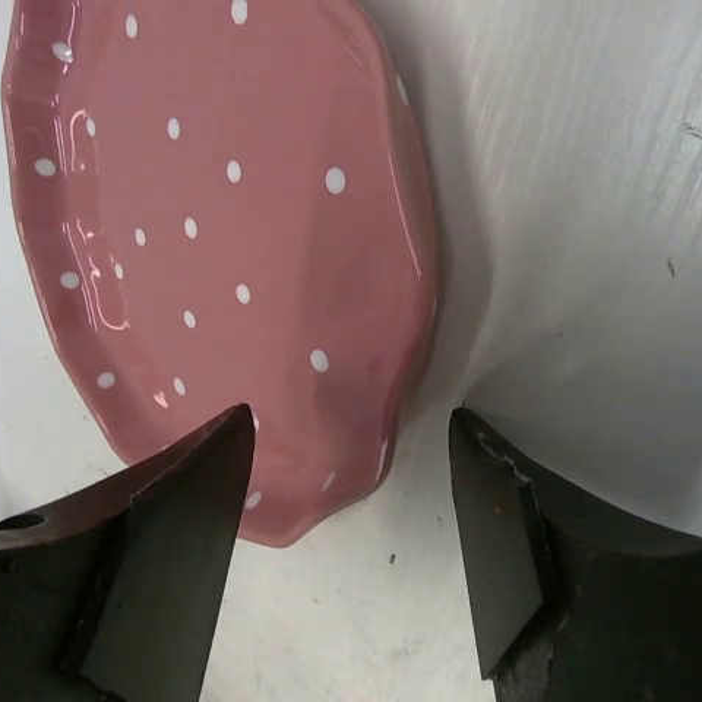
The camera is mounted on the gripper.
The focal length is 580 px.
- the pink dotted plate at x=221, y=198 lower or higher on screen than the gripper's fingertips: Higher.
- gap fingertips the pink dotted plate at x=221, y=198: 79 millimeters.
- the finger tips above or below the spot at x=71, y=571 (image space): Above.
